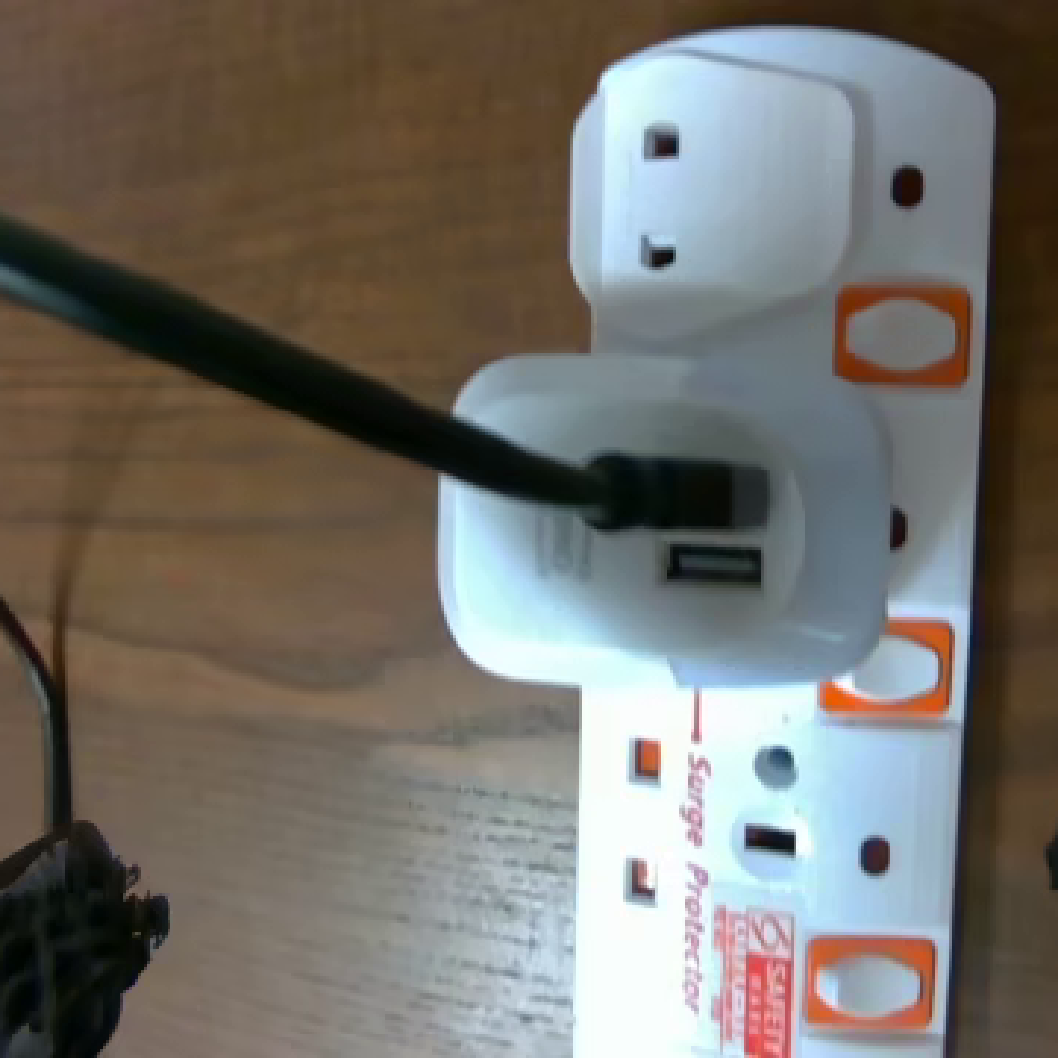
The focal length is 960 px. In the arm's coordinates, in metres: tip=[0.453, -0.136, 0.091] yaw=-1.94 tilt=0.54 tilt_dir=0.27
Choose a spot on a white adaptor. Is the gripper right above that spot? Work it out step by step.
White adaptor: at (780, 145)
Where the gripper would land: (709, 726)
Offset right in the picture: about 0.012 m
Offset up in the picture: about 0.096 m
Picture right, in the arm's axes = (cos(yaw), sin(yaw)) = (cos(-1.94), sin(-1.94)) = (-0.361, -0.933)
Picture up, in the arm's axes = (-sin(yaw), cos(yaw)) = (0.933, -0.361)
Move = offset right * picture right + offset up * picture up = 0.012 * (-0.361, -0.933) + 0.096 * (0.933, -0.361) = (0.085, -0.046) m
Goal = tip + move = (0.453, -0.136) + (0.085, -0.046) = (0.538, -0.182) m
Distance to move = sqrt(0.085^2 + (-0.046)^2) = 0.097 m
Lined up (within 0.02 m)? 0.097 >= 0.02, so no
